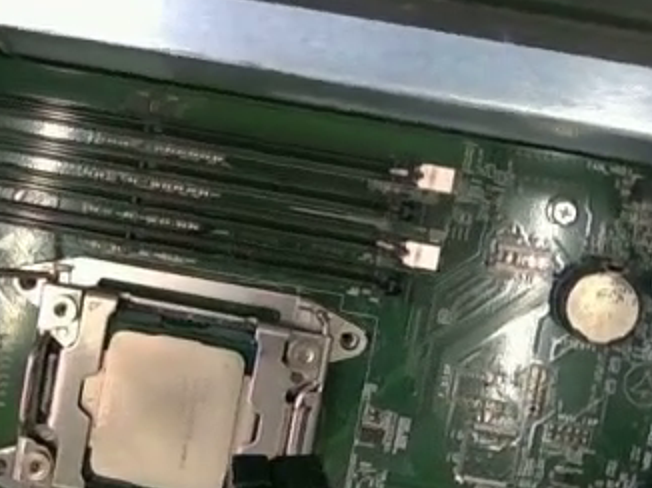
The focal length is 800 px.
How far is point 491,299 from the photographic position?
238 mm

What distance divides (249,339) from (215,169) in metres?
0.050

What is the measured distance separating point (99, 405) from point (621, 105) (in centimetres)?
18.2

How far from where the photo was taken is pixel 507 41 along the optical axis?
79 millimetres

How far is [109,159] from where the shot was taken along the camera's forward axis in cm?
22.3

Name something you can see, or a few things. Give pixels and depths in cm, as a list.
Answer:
- cpu (163, 405): 22.5 cm

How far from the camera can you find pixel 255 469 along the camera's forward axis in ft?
0.490

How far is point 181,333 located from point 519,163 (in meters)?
0.108

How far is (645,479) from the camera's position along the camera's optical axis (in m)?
0.247

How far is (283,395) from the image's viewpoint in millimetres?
229

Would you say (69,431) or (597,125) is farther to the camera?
(69,431)

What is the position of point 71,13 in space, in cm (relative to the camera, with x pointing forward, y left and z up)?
(7.5, 2.5, 2.3)

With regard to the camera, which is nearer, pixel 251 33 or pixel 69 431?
pixel 251 33

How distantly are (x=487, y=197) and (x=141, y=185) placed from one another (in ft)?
0.326

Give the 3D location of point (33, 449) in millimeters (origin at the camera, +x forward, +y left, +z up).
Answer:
(227, 85, -60)

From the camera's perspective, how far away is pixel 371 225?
0.229m

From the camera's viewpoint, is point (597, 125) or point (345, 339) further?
point (345, 339)

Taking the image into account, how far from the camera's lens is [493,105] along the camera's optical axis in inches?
3.15
